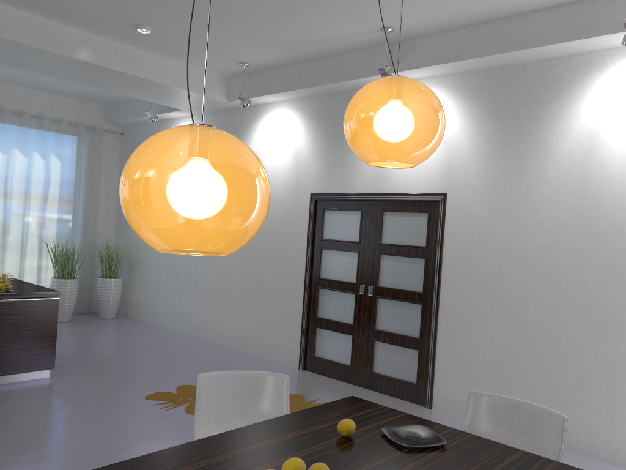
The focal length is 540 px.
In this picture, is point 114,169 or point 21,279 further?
point 114,169

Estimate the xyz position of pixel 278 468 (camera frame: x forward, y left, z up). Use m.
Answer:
(1.86, 0.12, -0.80)

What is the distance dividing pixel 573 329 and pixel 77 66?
5.46 meters

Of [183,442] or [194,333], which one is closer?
[183,442]

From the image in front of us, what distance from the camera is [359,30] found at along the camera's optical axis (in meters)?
5.02

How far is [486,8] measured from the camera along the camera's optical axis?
4.37 m

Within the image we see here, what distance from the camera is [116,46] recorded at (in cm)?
583

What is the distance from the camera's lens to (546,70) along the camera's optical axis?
4.57m

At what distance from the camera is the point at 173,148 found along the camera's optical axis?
1174mm

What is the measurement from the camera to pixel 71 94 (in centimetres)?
848

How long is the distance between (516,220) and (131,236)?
647cm

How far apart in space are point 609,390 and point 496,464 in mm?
2673

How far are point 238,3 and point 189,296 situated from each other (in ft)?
14.7

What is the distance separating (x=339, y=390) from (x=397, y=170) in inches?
91.9

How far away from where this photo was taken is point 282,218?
6638 millimetres

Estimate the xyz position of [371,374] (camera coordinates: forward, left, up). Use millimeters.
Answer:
(5670, -611, -1461)

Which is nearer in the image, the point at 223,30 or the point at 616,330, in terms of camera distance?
the point at 616,330

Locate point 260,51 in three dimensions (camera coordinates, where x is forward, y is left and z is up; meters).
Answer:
(5.80, 0.56, 1.97)

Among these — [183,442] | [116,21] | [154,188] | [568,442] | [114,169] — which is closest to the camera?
[154,188]

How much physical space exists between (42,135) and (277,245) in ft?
14.5

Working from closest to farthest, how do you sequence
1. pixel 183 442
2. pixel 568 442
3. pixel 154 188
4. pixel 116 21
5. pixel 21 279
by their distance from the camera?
pixel 154 188 → pixel 183 442 → pixel 568 442 → pixel 116 21 → pixel 21 279

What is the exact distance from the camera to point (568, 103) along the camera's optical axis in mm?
4446

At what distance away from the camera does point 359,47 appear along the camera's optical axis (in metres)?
5.48
